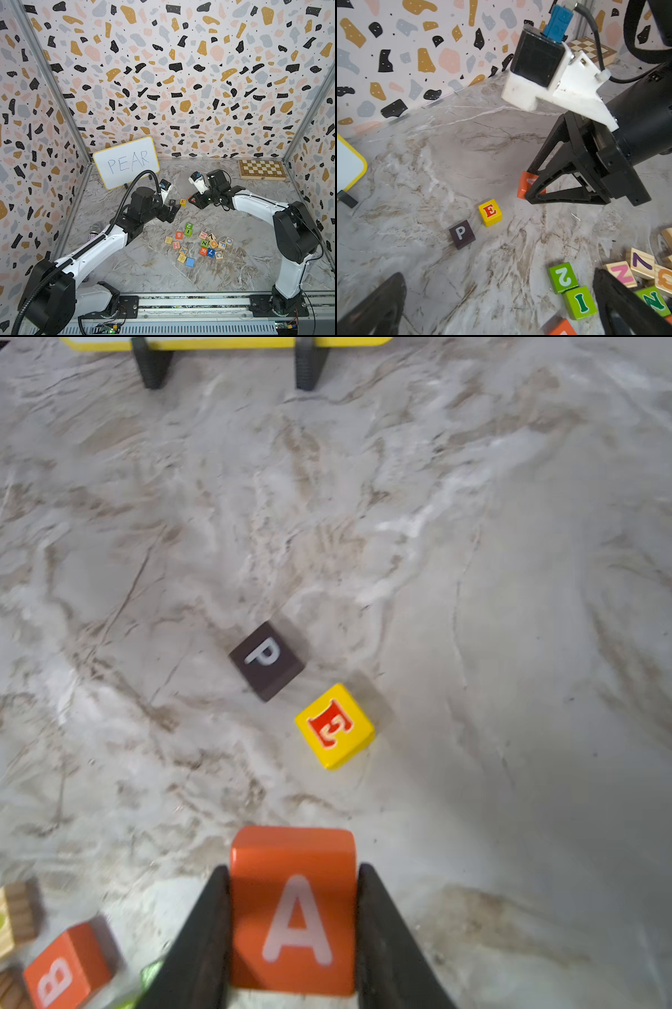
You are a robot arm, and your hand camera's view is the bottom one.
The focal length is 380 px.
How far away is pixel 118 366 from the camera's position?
31.2cm

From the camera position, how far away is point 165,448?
27.4 centimetres

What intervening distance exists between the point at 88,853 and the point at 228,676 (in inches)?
4.70

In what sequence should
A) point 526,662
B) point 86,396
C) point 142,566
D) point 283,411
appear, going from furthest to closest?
point 86,396
point 283,411
point 142,566
point 526,662

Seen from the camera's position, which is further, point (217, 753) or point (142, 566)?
point (142, 566)

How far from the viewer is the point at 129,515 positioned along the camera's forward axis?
26.0 centimetres

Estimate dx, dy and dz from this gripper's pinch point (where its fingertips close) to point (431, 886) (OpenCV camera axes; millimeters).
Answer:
(52, 39, 80)

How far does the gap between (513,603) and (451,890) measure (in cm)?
13.4

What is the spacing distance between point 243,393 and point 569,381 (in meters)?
0.216

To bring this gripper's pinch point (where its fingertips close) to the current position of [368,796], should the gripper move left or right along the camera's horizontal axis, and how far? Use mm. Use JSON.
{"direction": "right", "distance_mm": 25}

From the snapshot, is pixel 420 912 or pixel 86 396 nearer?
pixel 420 912

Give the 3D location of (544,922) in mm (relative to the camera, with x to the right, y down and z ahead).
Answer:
(85, 96, 168)

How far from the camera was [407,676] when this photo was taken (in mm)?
203

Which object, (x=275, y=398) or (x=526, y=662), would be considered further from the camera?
(x=275, y=398)

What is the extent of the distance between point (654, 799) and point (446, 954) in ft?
0.351

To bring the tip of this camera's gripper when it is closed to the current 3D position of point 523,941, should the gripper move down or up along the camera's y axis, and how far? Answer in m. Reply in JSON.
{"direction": "down", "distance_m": 0.053}

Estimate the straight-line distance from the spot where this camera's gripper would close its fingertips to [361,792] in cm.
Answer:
9.7

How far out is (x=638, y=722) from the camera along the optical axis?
0.610ft

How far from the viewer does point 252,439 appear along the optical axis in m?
0.265

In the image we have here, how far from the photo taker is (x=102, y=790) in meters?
0.204

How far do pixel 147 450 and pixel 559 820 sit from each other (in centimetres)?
34.5

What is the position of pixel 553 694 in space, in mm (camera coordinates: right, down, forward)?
(102, 9, 193)

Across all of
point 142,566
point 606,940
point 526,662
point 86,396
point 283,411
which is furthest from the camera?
point 86,396

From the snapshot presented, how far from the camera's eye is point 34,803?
0.206 meters

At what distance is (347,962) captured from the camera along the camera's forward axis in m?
0.085

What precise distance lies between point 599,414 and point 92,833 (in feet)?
1.197

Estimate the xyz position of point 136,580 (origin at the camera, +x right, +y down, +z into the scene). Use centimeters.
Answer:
(-13.7, -5.9, 24.3)
